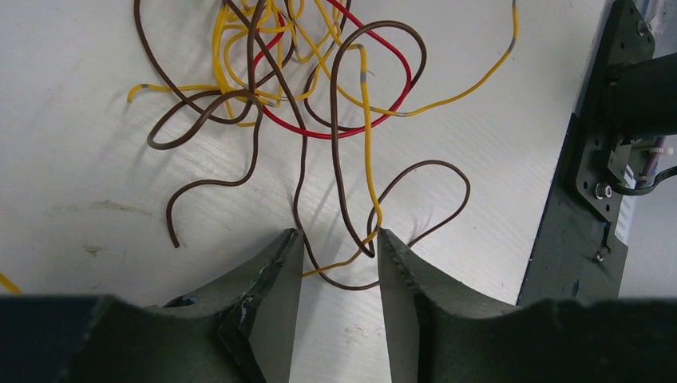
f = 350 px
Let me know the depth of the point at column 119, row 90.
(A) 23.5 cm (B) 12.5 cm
B
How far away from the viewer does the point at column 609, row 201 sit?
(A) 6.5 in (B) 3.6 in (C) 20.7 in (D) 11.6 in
D
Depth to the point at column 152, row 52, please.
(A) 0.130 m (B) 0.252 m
A
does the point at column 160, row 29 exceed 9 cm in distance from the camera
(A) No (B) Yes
B
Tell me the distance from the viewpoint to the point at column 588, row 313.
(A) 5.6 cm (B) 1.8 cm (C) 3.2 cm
C
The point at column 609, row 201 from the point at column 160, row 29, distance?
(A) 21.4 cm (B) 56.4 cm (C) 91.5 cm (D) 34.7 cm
D
